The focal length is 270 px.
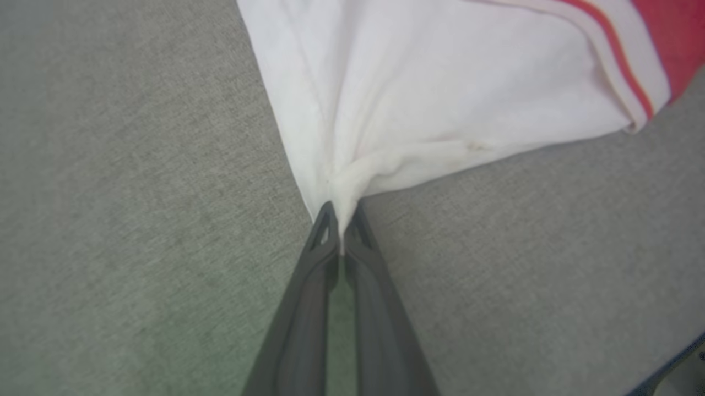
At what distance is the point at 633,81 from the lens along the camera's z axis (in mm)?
94

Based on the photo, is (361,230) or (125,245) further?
(125,245)

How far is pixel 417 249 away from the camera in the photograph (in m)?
0.10

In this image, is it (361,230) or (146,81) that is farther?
(146,81)

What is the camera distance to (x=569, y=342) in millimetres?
88

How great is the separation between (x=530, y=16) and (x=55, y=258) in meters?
0.23

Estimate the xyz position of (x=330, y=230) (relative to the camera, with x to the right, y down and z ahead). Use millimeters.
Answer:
(-6, 13, 85)

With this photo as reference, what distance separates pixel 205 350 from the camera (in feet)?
0.32

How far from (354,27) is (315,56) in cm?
2.1

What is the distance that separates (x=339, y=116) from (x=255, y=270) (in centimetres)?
6.7

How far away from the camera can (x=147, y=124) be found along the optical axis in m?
0.12

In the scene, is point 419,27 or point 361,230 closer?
point 361,230

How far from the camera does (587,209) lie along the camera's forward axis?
0.09m

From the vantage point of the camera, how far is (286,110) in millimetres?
109

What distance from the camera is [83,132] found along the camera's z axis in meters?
0.12

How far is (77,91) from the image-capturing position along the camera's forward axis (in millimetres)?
131

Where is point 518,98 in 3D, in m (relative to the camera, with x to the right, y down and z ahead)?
(0.062, -0.035, 0.099)

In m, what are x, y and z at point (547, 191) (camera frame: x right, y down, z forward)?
(0.072, 0.000, 0.097)

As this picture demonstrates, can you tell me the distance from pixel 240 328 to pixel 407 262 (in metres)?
0.07

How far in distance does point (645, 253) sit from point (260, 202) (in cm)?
14.1

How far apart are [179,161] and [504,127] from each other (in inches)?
5.12
